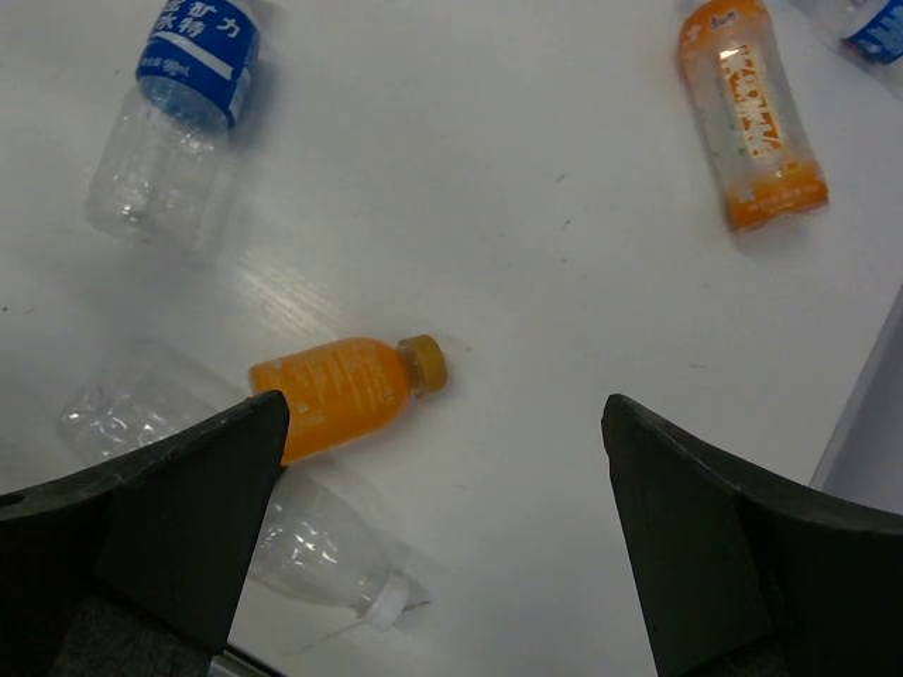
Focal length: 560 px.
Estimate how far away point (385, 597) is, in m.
0.342
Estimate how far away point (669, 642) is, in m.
0.101
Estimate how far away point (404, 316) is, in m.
0.397
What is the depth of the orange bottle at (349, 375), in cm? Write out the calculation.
True span ≈ 5.8 cm
Endpoints: (336, 342), (371, 431)
Span in the image = √((371 − 336)² + (431 − 342)²) = 96 px
Depth = focal length × true span ÷ span in the image = 560 × 5.8 ÷ 96 = 33.8 cm
